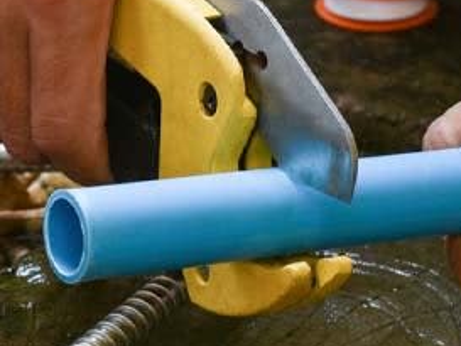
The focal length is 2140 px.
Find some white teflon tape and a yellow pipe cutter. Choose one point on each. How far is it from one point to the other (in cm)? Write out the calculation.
White teflon tape: at (374, 7), depth ~ 102.6 cm
Yellow pipe cutter: at (223, 117), depth ~ 59.9 cm
Offset in the image plane ~ 10.2 cm
Depth offset = 102.6 - 59.9 = 42.7 cm
Total distance = sqrt(offset in the image plane**2 + depth offset**2) = sqrt(10.2**2 + 42.7**2) = 43.9 cm
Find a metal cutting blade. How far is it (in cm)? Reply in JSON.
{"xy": [287, 97], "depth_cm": 58.1}
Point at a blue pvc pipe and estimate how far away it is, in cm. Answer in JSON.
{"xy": [267, 211], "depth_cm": 57.6}
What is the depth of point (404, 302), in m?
0.76
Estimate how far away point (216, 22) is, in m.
0.61
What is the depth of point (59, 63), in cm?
64.6
